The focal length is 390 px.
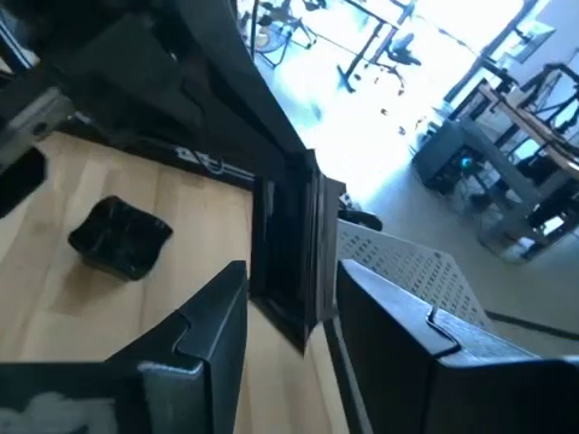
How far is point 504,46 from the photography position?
399.2cm

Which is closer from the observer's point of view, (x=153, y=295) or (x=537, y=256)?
(x=153, y=295)

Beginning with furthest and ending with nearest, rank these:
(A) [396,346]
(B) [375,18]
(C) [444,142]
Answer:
1. (B) [375,18]
2. (C) [444,142]
3. (A) [396,346]

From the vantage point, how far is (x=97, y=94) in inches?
4.78

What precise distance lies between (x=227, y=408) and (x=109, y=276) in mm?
389

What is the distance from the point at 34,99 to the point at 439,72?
4.917 metres

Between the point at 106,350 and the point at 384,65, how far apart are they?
15.782ft

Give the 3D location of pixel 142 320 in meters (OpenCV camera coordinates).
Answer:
(-0.155, 0.108, 0.404)

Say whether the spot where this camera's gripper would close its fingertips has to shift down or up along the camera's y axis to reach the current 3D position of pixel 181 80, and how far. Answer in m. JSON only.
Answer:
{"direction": "up", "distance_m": 0.063}

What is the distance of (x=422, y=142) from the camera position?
4043mm

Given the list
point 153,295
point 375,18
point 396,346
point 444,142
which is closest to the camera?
point 396,346

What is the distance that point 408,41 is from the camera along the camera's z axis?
443.8cm

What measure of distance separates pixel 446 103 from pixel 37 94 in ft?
16.115

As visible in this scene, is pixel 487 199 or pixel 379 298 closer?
pixel 379 298

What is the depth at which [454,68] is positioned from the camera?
4.371m

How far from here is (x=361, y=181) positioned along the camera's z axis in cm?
309.5

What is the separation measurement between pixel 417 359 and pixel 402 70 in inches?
196.72

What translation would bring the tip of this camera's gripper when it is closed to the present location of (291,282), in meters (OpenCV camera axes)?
(-0.003, 0.003, 0.019)

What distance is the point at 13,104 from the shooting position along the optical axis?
125 mm

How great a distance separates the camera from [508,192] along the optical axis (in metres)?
3.692

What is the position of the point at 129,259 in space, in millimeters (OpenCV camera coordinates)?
(-171, 46, 408)

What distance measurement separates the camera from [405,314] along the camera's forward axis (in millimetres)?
75

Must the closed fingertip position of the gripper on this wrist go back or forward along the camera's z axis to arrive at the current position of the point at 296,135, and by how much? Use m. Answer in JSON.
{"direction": "forward", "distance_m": 0.028}

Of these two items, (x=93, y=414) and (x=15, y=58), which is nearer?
(x=93, y=414)

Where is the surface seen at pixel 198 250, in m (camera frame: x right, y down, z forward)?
(-0.121, 0.044, 0.514)

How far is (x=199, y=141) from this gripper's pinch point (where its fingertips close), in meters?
0.065

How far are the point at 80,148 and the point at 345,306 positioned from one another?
54.1cm
